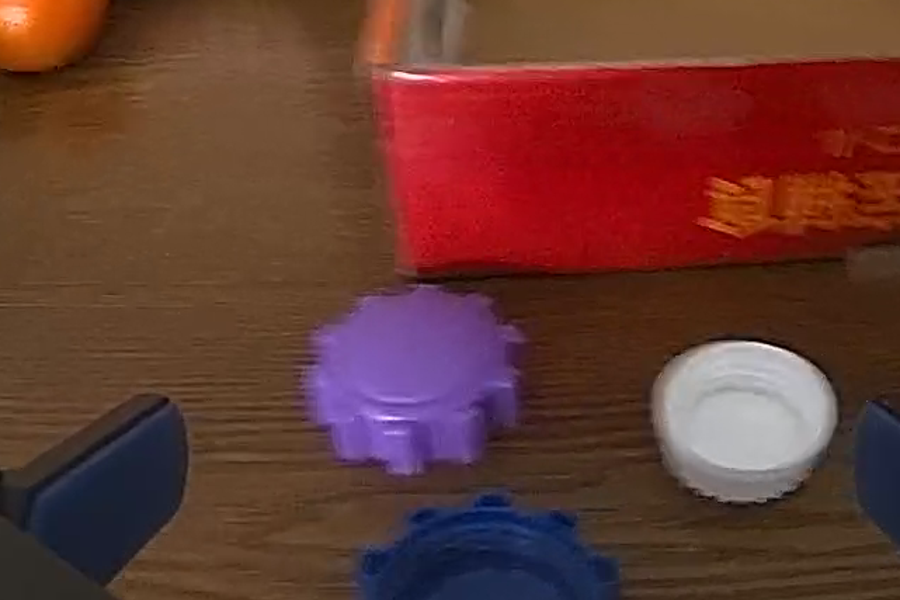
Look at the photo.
Using pixel coordinates with the origin at the top-left corner, does the blue cap at 486,597 have a smaller x value than the white cap at 743,422?
[1] yes [2] no
[1]
If you subtract the horizontal image position of the white cap at 743,422 from that of the blue cap at 486,597, measured from the left edge, is the result positive?
[1] no [2] yes
[1]
